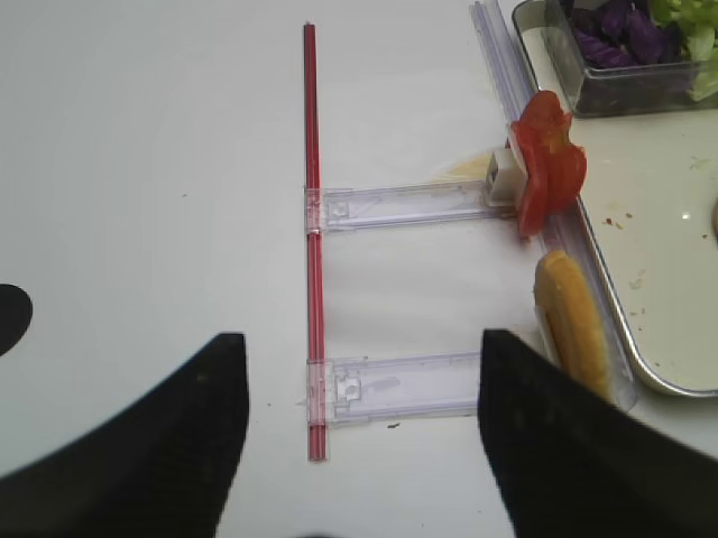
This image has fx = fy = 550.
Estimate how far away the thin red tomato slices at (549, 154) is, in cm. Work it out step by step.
Physical span ≈ 9.0 cm
Endpoints: (545, 90), (554, 215)
Span in pixels = √((554 − 545)² + (215 − 90)²) = 125 px
Depth = focal length × physical span ÷ span in pixels = 550 × 9.0 ÷ 125 = 39.6 cm
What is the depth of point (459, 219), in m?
0.40
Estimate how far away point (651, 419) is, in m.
0.31
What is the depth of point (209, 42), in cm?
52.7
